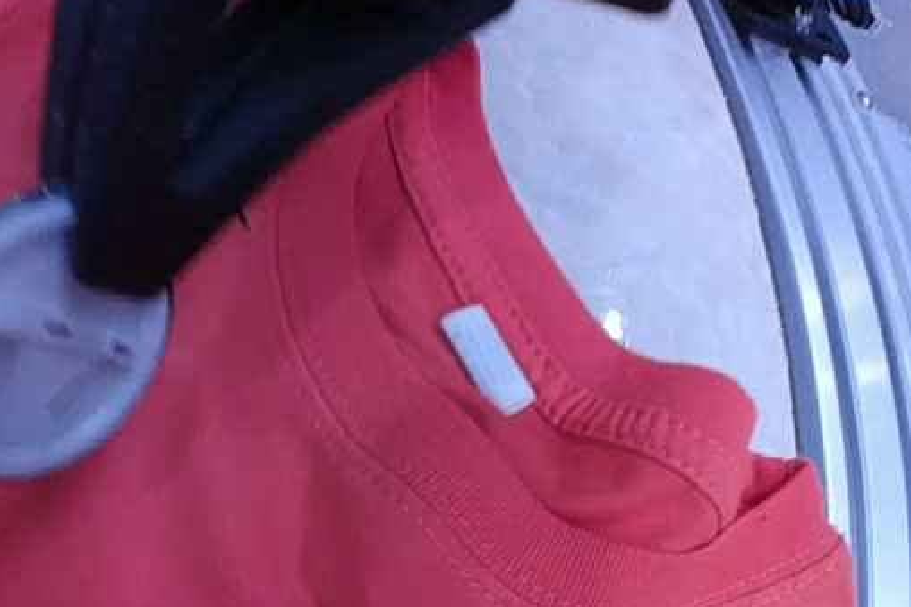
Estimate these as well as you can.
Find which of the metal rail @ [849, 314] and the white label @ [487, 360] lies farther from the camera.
metal rail

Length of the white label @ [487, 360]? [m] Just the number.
0.027

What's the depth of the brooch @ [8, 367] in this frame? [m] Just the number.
0.073

